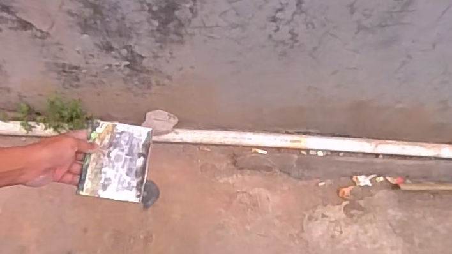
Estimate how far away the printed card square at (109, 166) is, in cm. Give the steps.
Endpoints: (121, 123), (109, 199)
True size ≈ 11.0 cm
Size in the image = sqrt((121 - 109)^2 + (199 - 123)^2) = 77 px
Focal length ≈ 440 px
Depth = focal length * true size / size in the image = 440 * 11.0 / 77 = 62.9 cm
